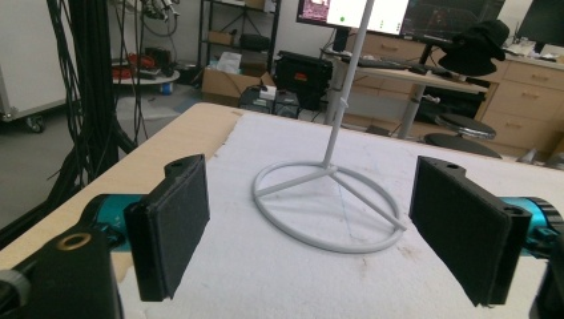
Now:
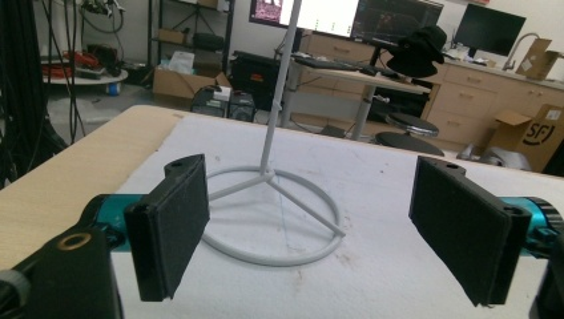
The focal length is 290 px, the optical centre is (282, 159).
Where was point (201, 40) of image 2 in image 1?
[248, 41]
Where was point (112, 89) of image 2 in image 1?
[165, 89]
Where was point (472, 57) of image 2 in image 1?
[539, 53]
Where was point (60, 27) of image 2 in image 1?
[126, 32]
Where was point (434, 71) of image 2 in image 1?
[492, 68]
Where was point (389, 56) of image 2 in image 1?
[441, 54]
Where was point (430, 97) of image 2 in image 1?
[486, 97]
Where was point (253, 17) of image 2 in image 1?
[300, 18]
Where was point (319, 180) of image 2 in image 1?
[376, 177]
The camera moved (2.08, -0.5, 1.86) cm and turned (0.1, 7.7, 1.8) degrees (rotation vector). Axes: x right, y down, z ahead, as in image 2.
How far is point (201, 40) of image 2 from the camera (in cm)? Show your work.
In image 1: (248, 41)
Lens distortion: small
Without the rotation = (248, 41) rotated by (-0.1, -7.7, -1.8) degrees = (204, 40)
Shift in x = 204 - 201 = 3 px, too small to triangulate
Depth ≈ 286.9 cm
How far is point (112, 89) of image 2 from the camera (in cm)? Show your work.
In image 1: (165, 89)
Lens distortion: small
Without the rotation = (165, 89) rotated by (-0.1, -7.7, -1.8) degrees = (114, 89)
Shift in x = 114 - 112 = 2 px, too small to triangulate
Depth ≈ 251.2 cm
